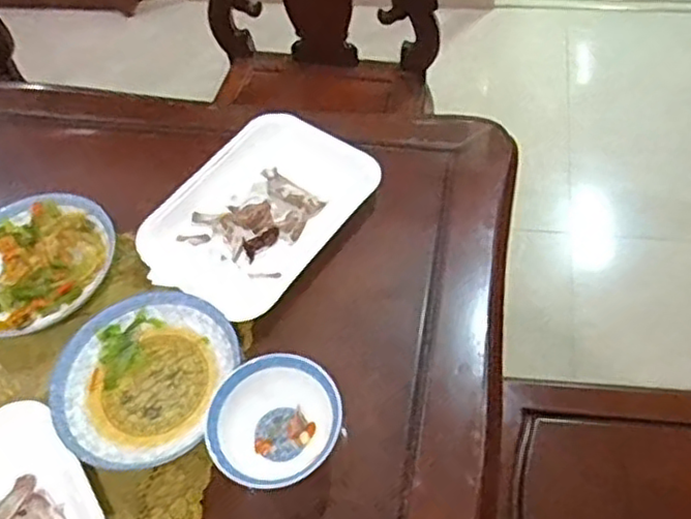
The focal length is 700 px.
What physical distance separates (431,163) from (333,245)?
15.3 cm

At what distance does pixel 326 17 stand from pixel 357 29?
0.067 m

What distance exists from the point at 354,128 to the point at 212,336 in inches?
12.82

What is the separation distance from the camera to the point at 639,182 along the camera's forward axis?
1967mm

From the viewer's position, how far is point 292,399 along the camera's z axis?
64.9cm

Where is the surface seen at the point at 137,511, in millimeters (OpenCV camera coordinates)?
(-186, 226, 638)

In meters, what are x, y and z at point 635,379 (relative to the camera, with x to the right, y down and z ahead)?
(0.661, 0.274, 1.564)

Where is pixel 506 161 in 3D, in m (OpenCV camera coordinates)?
(0.189, -0.115, 0.810)

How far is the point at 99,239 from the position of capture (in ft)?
2.589

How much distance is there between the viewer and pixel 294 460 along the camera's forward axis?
2.049 feet

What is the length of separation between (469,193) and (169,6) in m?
1.947

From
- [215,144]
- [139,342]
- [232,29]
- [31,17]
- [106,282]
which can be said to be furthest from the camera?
[31,17]

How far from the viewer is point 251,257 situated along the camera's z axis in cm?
77.0

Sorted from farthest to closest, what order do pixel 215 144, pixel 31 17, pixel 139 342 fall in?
pixel 31 17, pixel 215 144, pixel 139 342

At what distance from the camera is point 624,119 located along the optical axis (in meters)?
1.973

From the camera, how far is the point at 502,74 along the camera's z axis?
1.954 m

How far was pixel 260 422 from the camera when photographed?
649mm

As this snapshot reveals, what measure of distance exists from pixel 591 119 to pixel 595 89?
0.091m

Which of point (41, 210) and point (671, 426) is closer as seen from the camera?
point (41, 210)

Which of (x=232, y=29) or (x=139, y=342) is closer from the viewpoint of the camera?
(x=139, y=342)

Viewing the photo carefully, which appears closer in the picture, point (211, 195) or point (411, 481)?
point (411, 481)

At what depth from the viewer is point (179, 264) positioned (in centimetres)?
74.6

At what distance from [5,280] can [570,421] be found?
72.4 centimetres
